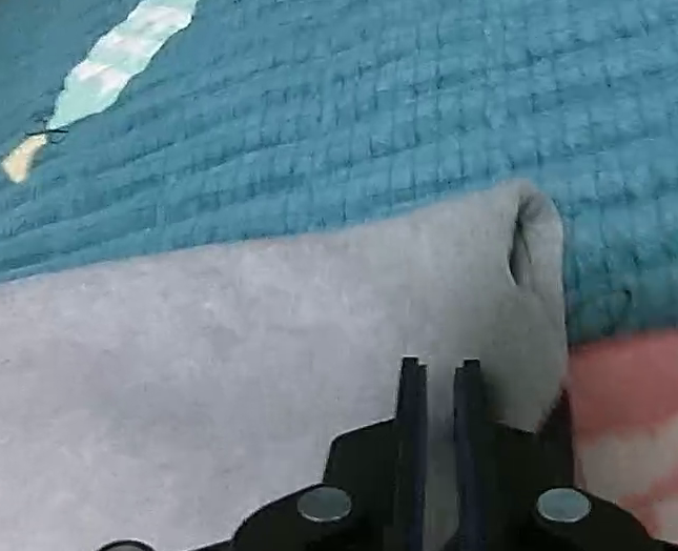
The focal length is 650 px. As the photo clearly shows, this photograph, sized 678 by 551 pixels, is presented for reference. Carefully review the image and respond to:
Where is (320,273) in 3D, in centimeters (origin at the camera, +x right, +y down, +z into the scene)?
(-0.5, 0.0, 17.0)

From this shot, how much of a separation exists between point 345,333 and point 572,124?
8.8 centimetres

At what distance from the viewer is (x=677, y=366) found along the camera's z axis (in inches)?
5.11

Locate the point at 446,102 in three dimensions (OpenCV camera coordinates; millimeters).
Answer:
(33, -55, 198)

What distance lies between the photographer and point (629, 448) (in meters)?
0.129

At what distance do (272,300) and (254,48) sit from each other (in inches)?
5.20

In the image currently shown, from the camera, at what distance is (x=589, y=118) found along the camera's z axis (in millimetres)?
172

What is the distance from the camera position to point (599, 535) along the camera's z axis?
0.072 meters

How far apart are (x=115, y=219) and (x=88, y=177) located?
0.038m

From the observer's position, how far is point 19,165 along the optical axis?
31.8 centimetres

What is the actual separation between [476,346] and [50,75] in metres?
0.316

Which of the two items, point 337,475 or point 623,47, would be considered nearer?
point 337,475

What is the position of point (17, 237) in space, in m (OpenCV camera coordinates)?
(-0.158, -0.015, 0.290)

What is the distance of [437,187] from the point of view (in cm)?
18.8

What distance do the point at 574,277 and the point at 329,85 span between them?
0.387 ft

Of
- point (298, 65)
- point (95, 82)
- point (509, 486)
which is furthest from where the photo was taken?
point (95, 82)

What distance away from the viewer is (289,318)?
169 millimetres

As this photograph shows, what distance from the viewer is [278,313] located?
0.562 feet

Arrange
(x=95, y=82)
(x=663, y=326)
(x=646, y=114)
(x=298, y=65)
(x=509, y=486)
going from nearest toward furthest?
(x=509, y=486), (x=663, y=326), (x=646, y=114), (x=298, y=65), (x=95, y=82)

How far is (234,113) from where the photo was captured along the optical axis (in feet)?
0.809

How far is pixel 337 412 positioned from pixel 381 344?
0.77 inches

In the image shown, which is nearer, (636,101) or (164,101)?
(636,101)

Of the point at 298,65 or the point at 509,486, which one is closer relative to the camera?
the point at 509,486
